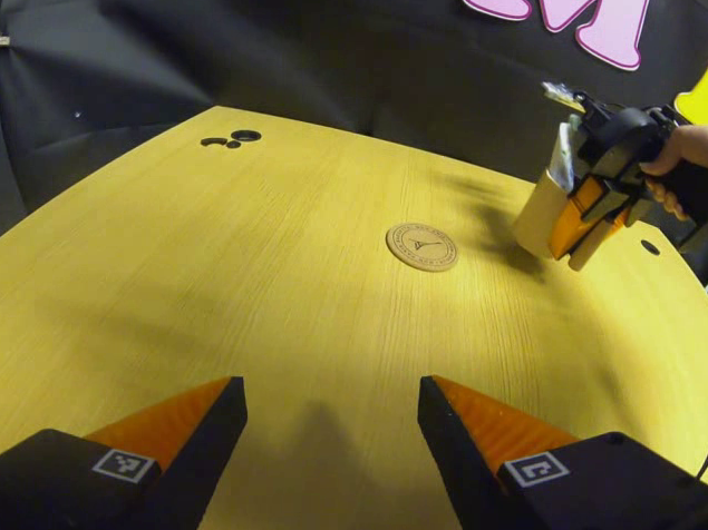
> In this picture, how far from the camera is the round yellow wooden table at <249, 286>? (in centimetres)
30 cm
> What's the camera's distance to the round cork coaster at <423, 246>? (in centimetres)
40 cm
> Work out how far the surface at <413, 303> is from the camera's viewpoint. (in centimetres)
33 cm
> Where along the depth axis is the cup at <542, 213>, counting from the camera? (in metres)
0.35 m
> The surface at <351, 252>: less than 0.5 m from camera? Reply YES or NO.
YES
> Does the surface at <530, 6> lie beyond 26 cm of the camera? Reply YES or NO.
YES
